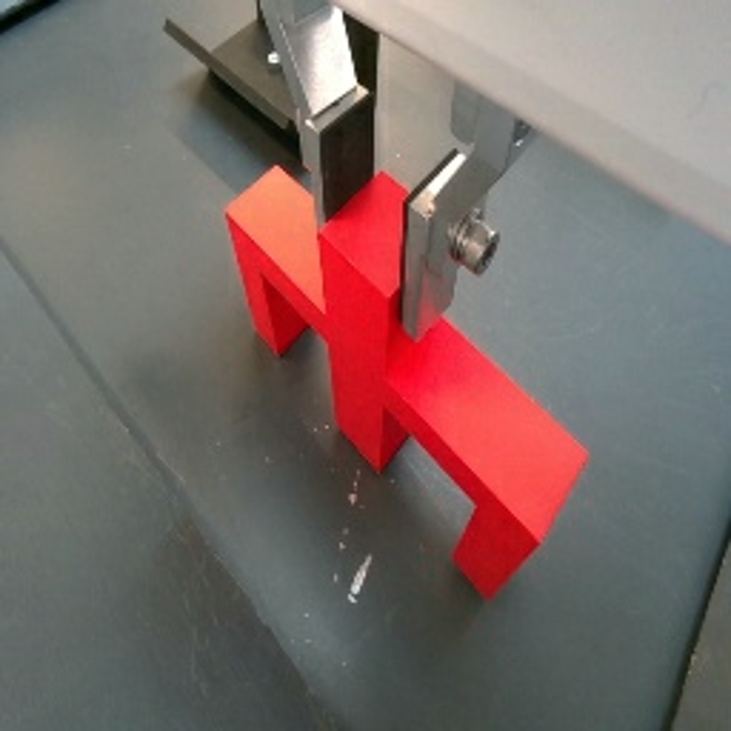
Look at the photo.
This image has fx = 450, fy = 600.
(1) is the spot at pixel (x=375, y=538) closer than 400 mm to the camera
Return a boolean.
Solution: True
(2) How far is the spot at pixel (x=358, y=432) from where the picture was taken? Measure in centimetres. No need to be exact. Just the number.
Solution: 21
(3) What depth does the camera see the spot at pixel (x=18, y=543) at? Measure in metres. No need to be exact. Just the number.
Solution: 0.17
